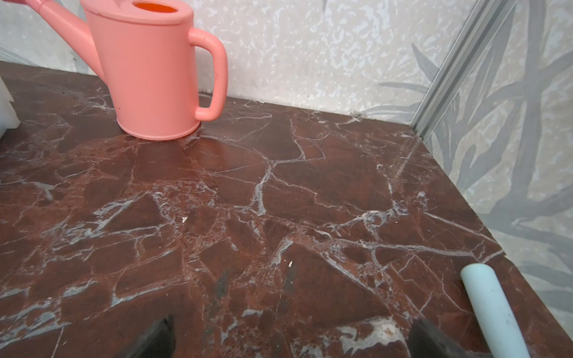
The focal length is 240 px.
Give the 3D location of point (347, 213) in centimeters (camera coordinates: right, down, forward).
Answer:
(6.6, 3.6, 25.9)

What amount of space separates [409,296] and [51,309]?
0.862 feet

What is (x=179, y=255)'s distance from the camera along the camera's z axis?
193 millimetres

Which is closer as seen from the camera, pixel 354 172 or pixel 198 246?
pixel 198 246

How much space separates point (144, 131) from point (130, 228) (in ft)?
0.40

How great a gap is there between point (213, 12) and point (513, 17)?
43.0 centimetres

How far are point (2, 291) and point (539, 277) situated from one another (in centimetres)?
50.6

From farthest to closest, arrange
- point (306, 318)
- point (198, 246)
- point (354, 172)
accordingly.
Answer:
point (354, 172) > point (198, 246) > point (306, 318)

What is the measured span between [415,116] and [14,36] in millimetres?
673

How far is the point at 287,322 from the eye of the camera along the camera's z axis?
0.17 meters

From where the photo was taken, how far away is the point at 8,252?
0.560 feet

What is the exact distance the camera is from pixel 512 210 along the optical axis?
12.62 inches

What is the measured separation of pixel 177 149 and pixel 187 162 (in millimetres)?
25

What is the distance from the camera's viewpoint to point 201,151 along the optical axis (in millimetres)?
287

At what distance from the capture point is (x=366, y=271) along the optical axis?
212 millimetres

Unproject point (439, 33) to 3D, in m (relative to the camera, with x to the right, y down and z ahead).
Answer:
(0.252, -0.222, 0.406)

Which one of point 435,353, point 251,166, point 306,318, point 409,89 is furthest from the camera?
point 409,89

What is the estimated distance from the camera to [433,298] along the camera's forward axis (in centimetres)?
20.6

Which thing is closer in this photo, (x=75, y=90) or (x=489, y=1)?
(x=75, y=90)

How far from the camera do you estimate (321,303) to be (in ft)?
0.61

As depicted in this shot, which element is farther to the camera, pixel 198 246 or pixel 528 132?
pixel 528 132

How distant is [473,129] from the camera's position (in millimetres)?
392

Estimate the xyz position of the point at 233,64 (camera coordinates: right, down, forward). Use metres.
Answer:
(-0.088, -0.177, 0.412)
